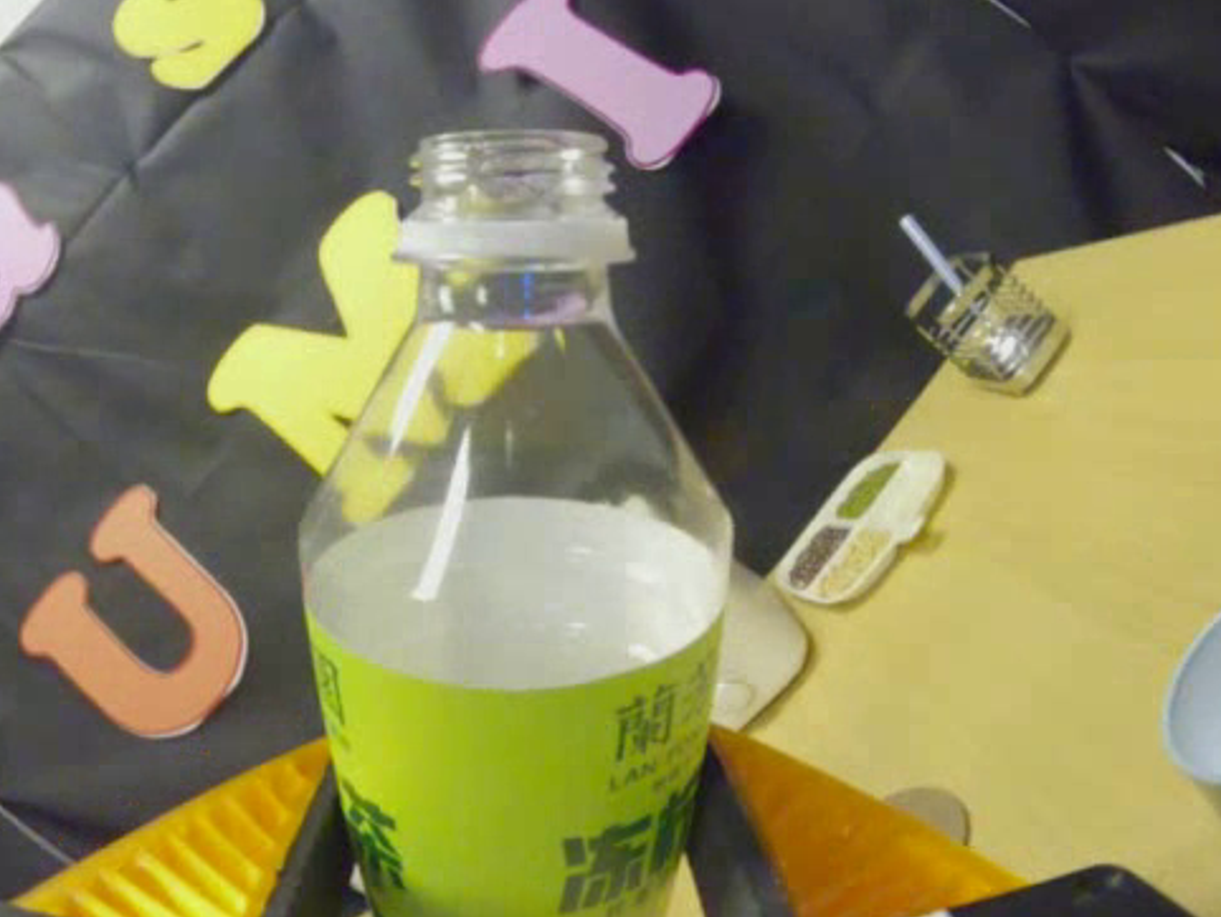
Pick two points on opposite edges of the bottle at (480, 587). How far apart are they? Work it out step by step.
Actual size ≈ 5.3 cm
Edge pixels: (305, 587), (725, 587)
Apparent size = 725 − 305 = 420 px
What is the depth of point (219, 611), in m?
0.86
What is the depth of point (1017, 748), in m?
0.30
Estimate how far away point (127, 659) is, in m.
0.86
